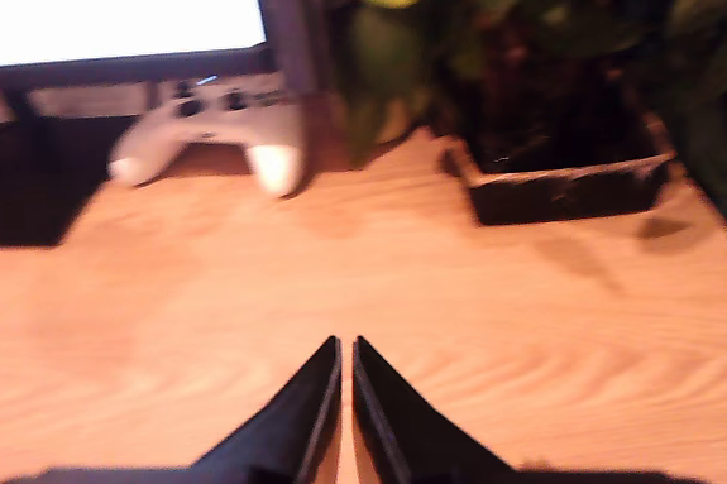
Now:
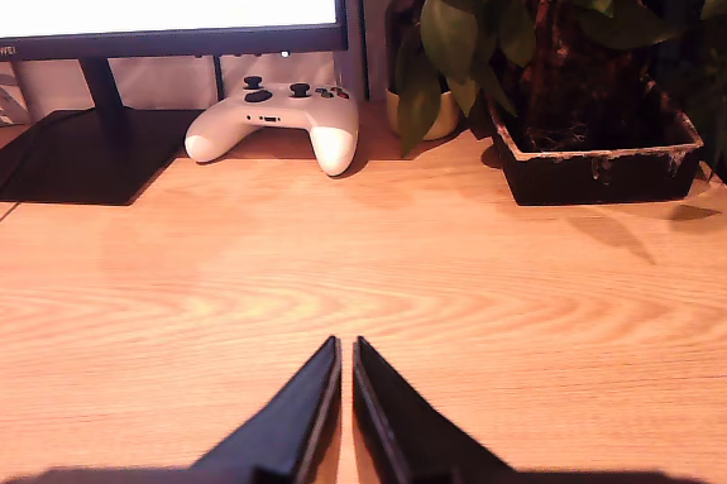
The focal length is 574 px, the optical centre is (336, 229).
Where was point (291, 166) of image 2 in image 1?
[233, 185]
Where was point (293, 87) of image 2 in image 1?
[229, 97]
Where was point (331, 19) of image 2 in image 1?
[259, 38]
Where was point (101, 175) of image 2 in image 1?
[25, 209]
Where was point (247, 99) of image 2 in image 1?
[179, 111]
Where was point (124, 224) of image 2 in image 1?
[53, 273]
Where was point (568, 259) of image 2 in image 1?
[533, 295]
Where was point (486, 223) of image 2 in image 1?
[446, 251]
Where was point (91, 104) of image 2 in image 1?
[11, 116]
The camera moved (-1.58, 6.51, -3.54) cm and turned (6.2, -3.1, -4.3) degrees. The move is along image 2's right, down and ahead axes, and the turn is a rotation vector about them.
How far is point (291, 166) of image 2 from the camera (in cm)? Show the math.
Same point in image 1: (233, 185)
Lens distortion: small
Without the rotation = (233, 185) rotated by (-6.2, 3.1, 4.3) degrees = (266, 241)
Parallax in y = 241 - 166 = 75 px
Pixels from centre = 241 - 229 = 12 px
Depth = (focal length * move down - pixels from centre * move ahead) / parallax = (574 * 6.51 - 12 * (-3.54)) / 75 = (3736.74 - (-42.48)) / 75 = 3779.22 / 75 = 50.4 cm
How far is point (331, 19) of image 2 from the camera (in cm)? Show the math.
Same point in image 1: (259, 38)
Lens distortion: small
Without the rotation = (259, 38) rotated by (-6.2, 3.1, 4.3) degrees = (304, 102)
Parallax in y = 102 - 19 = 83 px
Pixels from centre = 102 - 229 = -127 px
Depth = (focal length * move down - pixels from centre * move ahead) / parallax = (574 * 6.51 - (-127) * (-3.54)) / 83 = (3736.74 - 449.58) / 83 = 3287.16 / 83 = 39.6 cm
